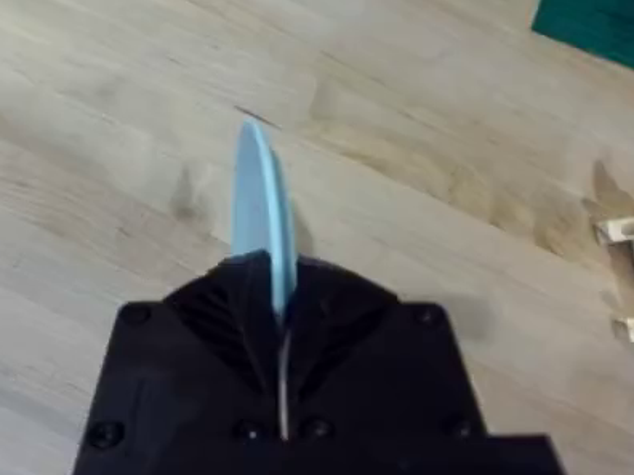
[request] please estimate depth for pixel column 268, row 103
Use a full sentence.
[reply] Measured from the camera, pixel column 268, row 103 is 16.3in away.
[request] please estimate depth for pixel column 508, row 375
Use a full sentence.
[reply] Measured from the camera, pixel column 508, row 375 is 16.2in away.
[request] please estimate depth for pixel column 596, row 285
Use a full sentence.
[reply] Measured from the camera, pixel column 596, row 285 is 16.7in away.
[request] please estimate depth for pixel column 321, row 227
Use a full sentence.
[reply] Measured from the camera, pixel column 321, row 227 is 16.1in away.
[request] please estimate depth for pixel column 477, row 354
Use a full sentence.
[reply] Measured from the camera, pixel column 477, row 354 is 16.1in away.
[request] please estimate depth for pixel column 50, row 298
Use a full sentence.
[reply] Measured from the camera, pixel column 50, row 298 is 15.0in away.
